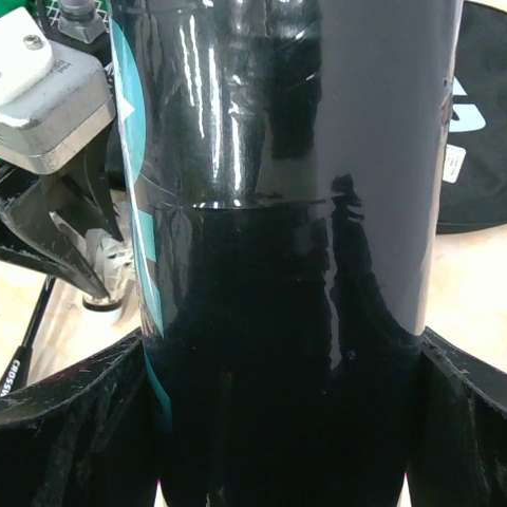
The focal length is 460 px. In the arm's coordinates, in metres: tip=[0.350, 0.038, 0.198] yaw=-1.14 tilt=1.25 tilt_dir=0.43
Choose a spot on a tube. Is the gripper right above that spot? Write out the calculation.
Tube: pixel (284, 94)
Where the gripper would land: (287, 319)
Gap right in the image ≈ 0.000 m
Gap up in the image ≈ 0.010 m
Image right, in the arm's axes = (cos(yaw), sin(yaw)) = (cos(-1.14), sin(-1.14)) = (0.418, -0.909)
Image up, in the arm's axes = (-sin(yaw), cos(yaw)) = (0.909, 0.418)
Move = gap right * image right + gap up * image up = 0.000 * (0.418, -0.909) + 0.010 * (0.909, 0.418) = (0.009, 0.004) m
New position = tip + move = (0.350, 0.038) + (0.009, 0.004) = (0.359, 0.042) m
Distance to move = sqrt(0.009^2 + 0.004^2) = 0.010 m
Lined up (within 0.02 m)? 0.010 < 0.02, so yes
